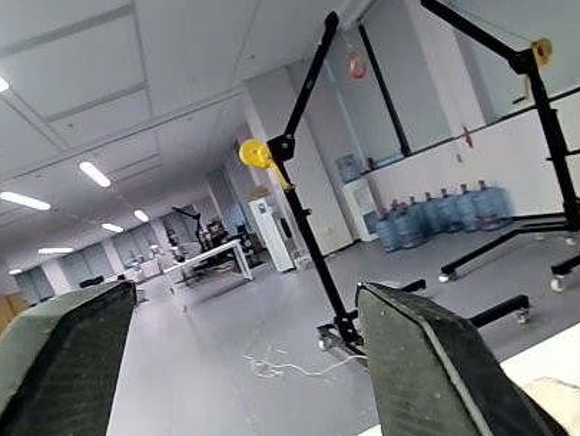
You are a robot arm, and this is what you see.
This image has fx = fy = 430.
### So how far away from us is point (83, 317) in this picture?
roughly 2.7 inches

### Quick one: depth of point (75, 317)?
roughly 2.7 inches

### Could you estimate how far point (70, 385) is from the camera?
roughly 2.5 inches

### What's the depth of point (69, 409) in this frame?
roughly 2.5 inches

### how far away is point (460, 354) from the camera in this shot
roughly 2.6 inches

